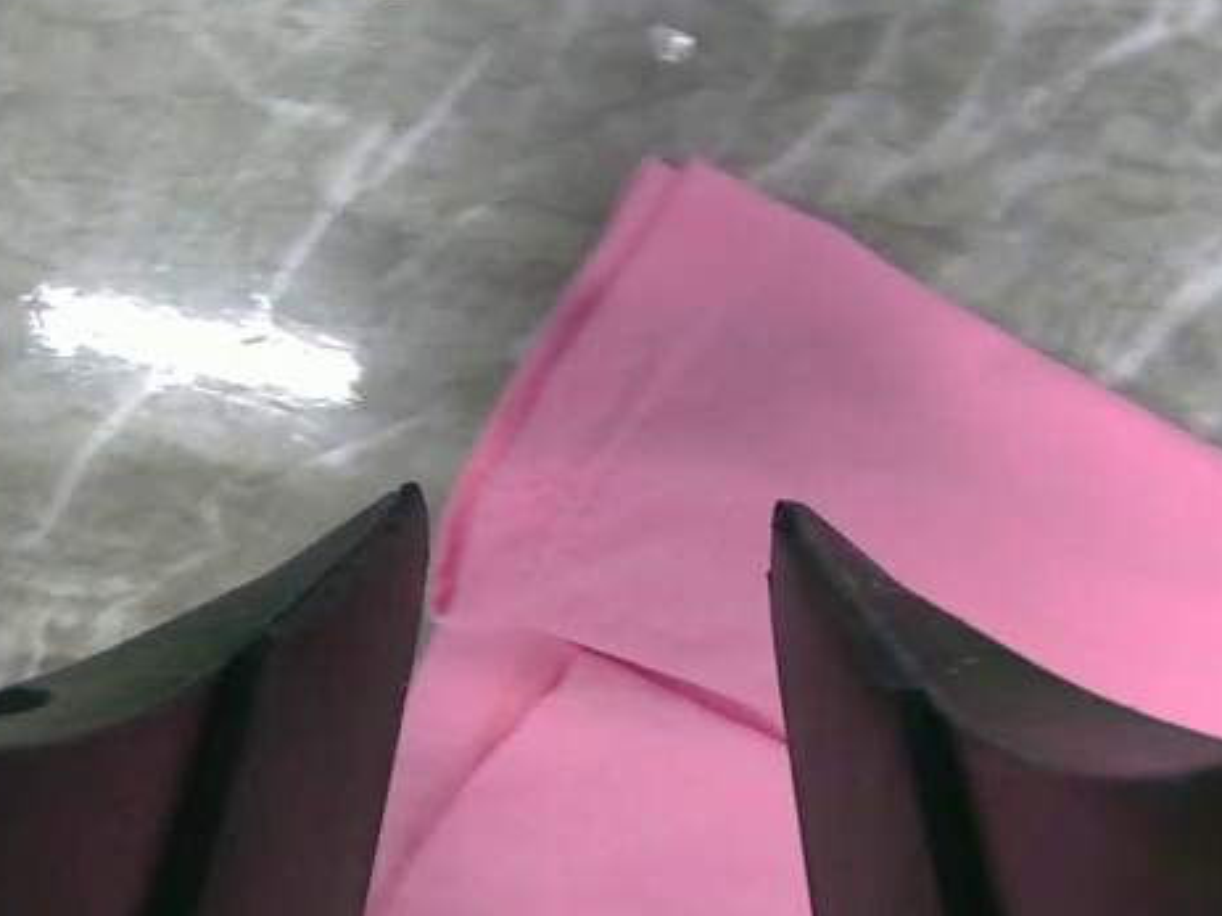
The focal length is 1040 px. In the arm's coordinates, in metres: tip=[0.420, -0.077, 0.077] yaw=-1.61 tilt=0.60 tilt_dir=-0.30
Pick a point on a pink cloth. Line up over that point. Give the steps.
Pink cloth: pixel (592, 864)
Where the gripper would land: (558, 391)
Error right in the picture ~ 0.007 m
Error up in the picture ~ -0.123 m
Picture right, in the arm's axes = (cos(yaw), sin(yaw)) = (cos(-1.61), sin(-1.61)) = (-0.039, -0.999)
Picture up, in the arm's axes = (-sin(yaw), cos(yaw)) = (0.999, -0.039)
Move = error right * picture right + error up * picture up = 0.007 * (-0.039, -0.999) + (-0.123) * (0.999, -0.039) = (-0.123, -0.002) m
Goal = tip + move = (0.420, -0.077) + (-0.123, -0.002) = (0.297, -0.079) m
Length of the move = sqrt((-0.123)**2 + (-0.002)**2) = 0.123 m
Lined up to begin with (within 0.02 m)? 0.123 >= 0.02, so no
